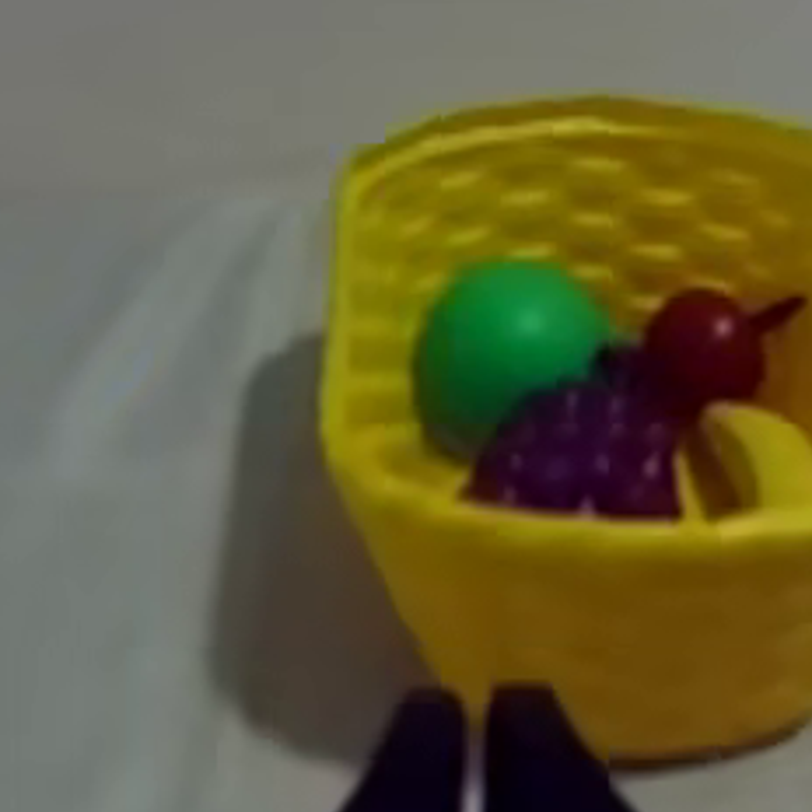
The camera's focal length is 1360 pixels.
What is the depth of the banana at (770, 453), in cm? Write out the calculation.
True size ~ 3.3 cm
Opposite edges: (721, 475), (808, 437)
Size in pixels = sqrt((808 - 721)**2 + (475 - 437)**2) = 95 px
Depth = focal length * true size / size in pixels = 1360 * 3.3 / 95 = 47.2 cm
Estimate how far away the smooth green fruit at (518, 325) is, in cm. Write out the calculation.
True size ~ 7.3 cm
Opposite edges: (416, 397), (580, 283)
Size in pixels = sqrt((580 - 416)**2 + (397 - 283)**2) = 200 px
Depth = focal length * true size / size in pixels = 1360 * 7.3 / 200 = 49.6 cm
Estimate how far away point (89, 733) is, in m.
0.423
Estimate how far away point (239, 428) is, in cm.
54.0
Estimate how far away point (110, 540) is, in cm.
49.6
